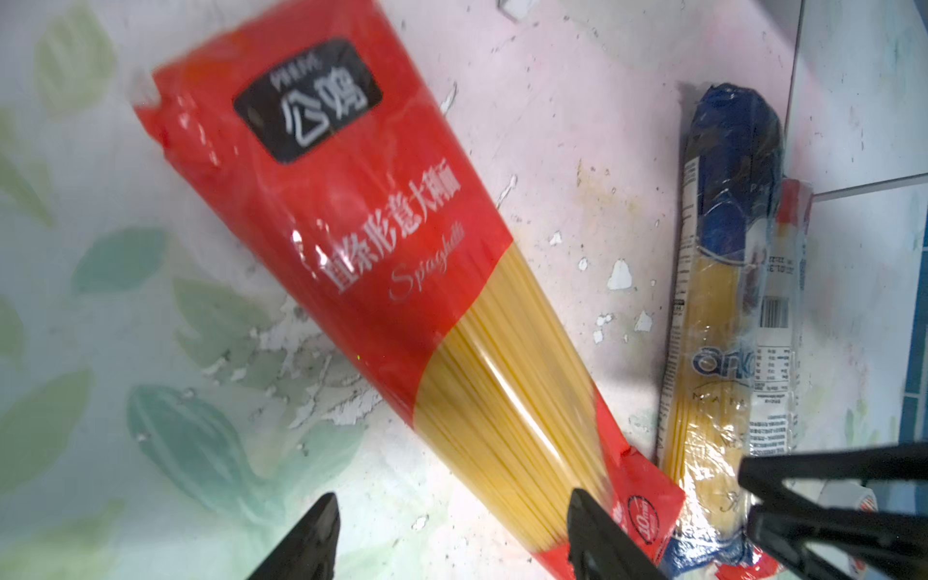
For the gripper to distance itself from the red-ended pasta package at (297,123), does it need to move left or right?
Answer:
Right.
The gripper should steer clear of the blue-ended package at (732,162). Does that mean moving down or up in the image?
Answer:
Down.
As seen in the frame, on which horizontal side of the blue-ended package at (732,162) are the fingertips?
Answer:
Left.
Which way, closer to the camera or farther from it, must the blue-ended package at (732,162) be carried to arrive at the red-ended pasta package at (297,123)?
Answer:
Closer.
